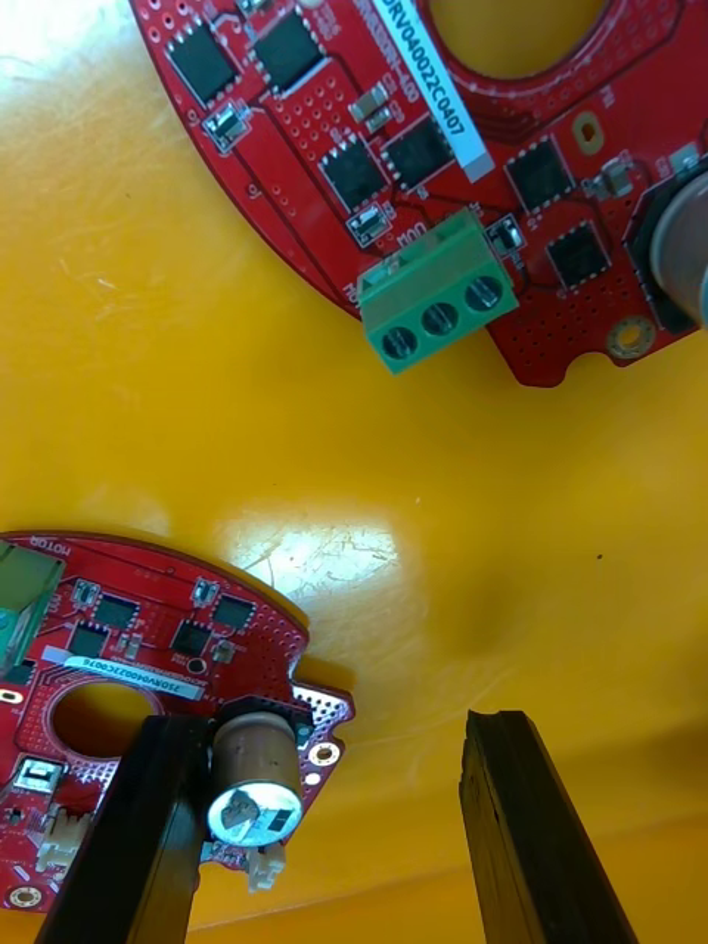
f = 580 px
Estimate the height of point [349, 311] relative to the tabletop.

Its height is 0 mm.

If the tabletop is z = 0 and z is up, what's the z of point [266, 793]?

It's 22 mm up.

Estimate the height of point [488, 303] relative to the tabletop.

Its height is 18 mm.

